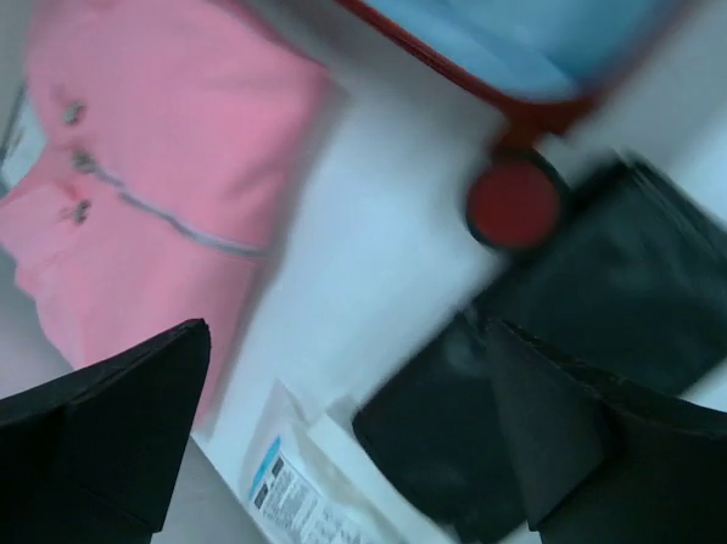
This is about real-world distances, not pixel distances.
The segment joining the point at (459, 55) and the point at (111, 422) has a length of 0.200 meters.
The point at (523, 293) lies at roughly 0.262 meters from the camera.
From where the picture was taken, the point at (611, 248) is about 0.244 meters away.
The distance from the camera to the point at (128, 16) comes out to 0.350 meters.
